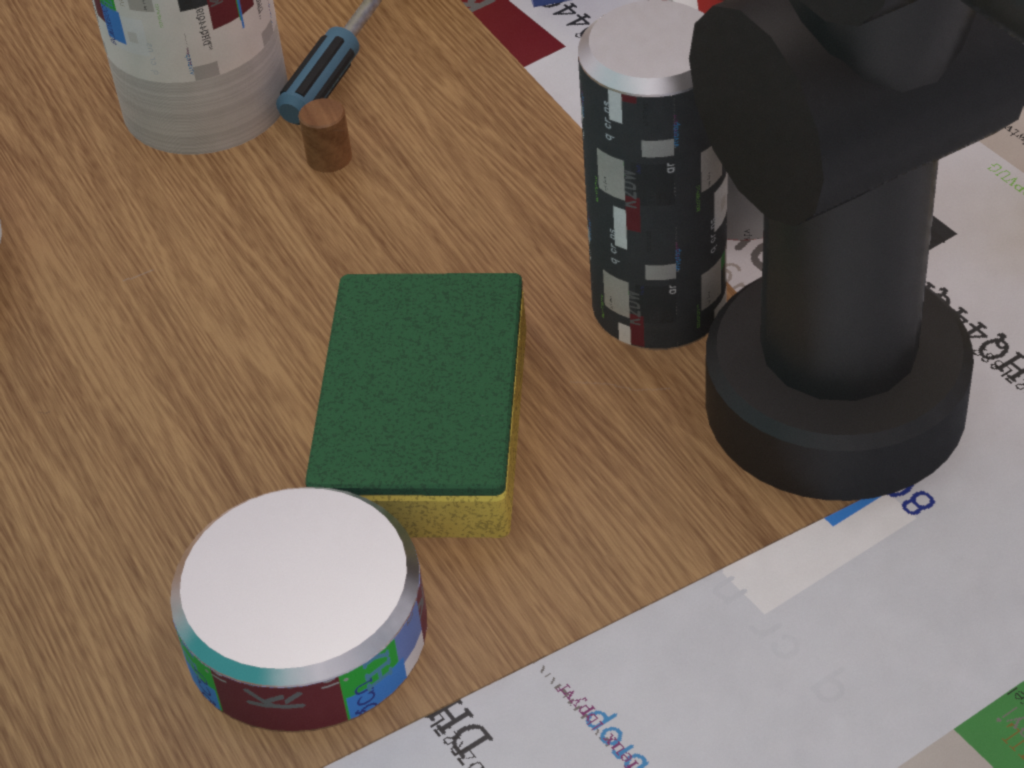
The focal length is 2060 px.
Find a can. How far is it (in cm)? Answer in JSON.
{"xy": [300, 609], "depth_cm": 68.5}
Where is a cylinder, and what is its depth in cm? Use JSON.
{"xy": [325, 135], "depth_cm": 87.6}
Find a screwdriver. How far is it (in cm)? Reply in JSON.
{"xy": [324, 64], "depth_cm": 91.7}
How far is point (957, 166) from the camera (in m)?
0.868
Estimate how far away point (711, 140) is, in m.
0.682
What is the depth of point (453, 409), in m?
0.749
